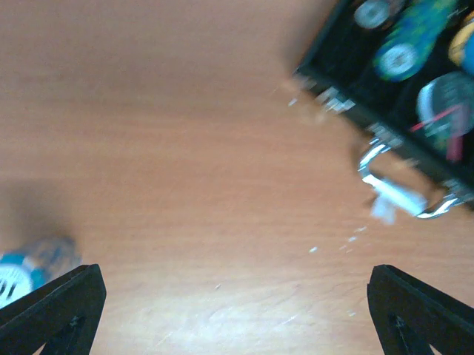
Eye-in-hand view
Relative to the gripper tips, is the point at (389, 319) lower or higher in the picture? lower
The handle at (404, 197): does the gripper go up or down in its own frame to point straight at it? down
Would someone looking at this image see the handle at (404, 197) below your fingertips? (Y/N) N
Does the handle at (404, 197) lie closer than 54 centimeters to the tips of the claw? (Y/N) Y
